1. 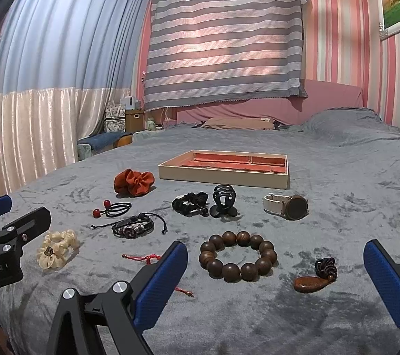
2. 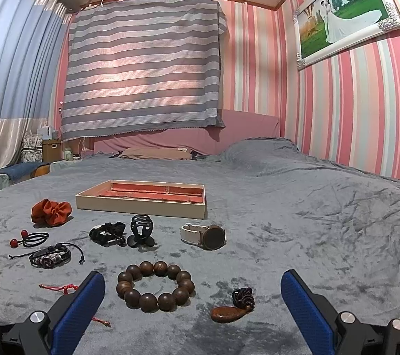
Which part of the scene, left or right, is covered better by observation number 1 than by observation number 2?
Left
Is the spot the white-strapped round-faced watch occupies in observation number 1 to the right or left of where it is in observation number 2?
Right
